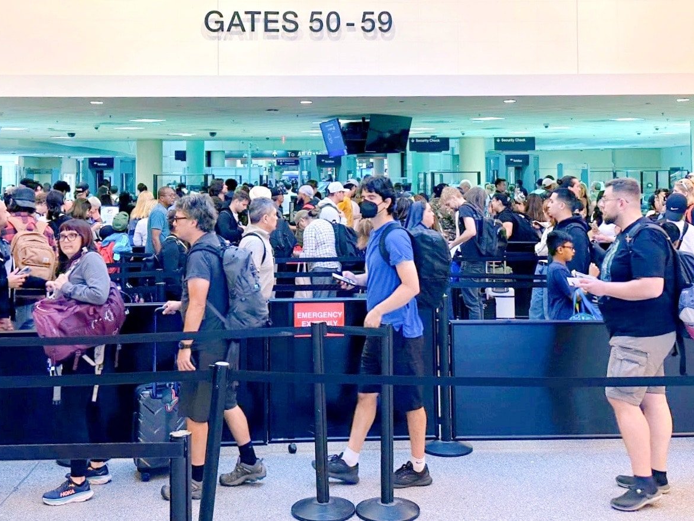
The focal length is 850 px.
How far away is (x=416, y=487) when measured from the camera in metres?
5.55

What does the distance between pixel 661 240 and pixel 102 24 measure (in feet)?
46.2

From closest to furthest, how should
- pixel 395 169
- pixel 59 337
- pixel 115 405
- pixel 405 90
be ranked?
pixel 59 337
pixel 115 405
pixel 405 90
pixel 395 169

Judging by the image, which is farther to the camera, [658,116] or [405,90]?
[658,116]

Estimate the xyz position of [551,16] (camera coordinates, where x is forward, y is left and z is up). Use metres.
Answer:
(17.15, -4.14, 4.92)

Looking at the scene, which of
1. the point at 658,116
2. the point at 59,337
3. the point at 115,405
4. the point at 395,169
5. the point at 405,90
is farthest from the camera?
the point at 395,169

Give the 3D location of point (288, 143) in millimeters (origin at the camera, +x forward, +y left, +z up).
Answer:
(38903, 2669, 5378)

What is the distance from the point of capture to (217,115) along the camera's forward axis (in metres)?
21.7

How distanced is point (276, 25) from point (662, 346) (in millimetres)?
13403

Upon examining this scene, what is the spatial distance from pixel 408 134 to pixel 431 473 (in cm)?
1780

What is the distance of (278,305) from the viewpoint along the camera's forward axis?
6659mm

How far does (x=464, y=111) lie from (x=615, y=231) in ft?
39.1

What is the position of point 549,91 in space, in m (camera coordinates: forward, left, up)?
(16.97, -4.05, 3.37)

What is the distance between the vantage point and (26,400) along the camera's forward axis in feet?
20.2

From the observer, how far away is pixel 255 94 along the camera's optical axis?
16.7 metres

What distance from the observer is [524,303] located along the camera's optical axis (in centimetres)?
1307

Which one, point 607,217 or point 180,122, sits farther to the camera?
point 180,122

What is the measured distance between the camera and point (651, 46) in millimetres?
17165

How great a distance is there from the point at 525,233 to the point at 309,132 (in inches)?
722

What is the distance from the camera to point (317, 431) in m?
5.03

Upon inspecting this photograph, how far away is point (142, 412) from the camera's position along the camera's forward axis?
18.7ft

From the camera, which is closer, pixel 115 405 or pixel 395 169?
pixel 115 405

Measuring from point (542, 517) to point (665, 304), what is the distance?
1452 millimetres
